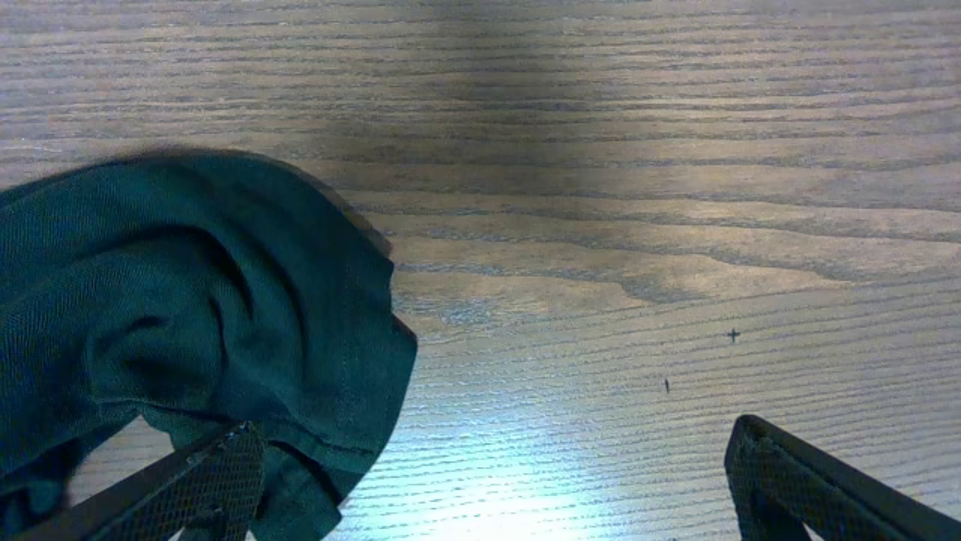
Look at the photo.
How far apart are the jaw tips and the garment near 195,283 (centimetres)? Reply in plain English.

Distance from the claw tips to the garment near 195,283 is estimated at 13.3 cm.

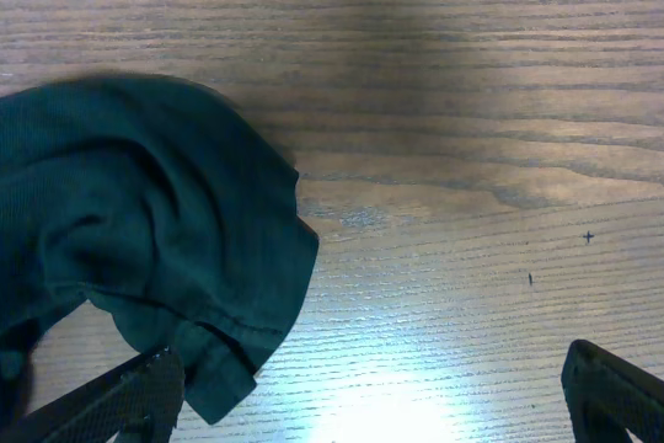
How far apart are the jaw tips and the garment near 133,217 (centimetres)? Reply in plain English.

Distance from the claw tips to the garment near 133,217 is estimated at 12.7 cm.

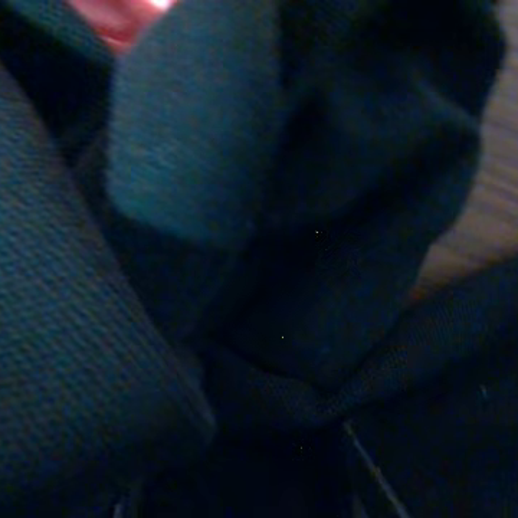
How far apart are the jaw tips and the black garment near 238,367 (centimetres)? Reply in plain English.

Distance from the claw tips to the black garment near 238,367 is estimated at 1.4 cm.

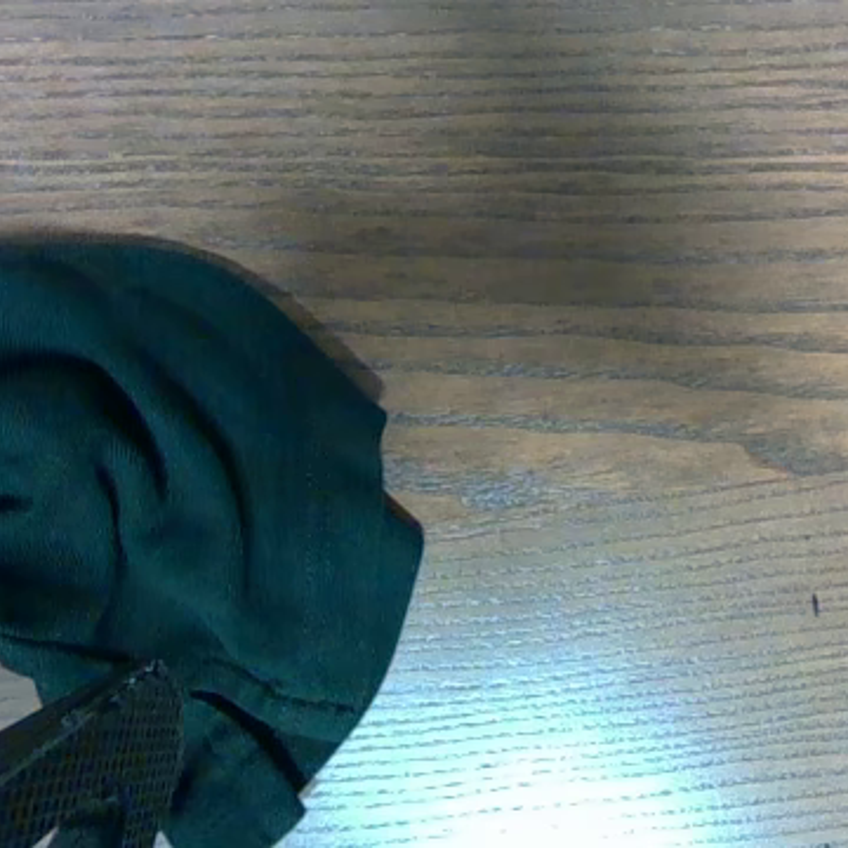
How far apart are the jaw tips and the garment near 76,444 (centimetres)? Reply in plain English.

Distance from the claw tips to the garment near 76,444 is estimated at 13.3 cm.

